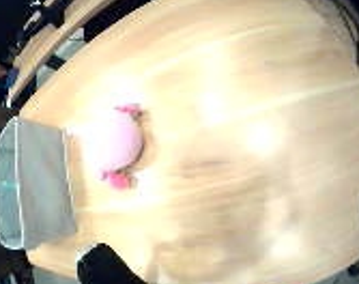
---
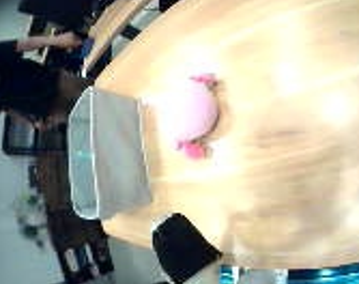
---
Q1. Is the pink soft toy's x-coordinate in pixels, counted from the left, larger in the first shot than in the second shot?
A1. no

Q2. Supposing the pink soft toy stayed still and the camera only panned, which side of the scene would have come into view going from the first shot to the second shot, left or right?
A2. left

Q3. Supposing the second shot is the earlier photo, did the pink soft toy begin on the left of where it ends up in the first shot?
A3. no

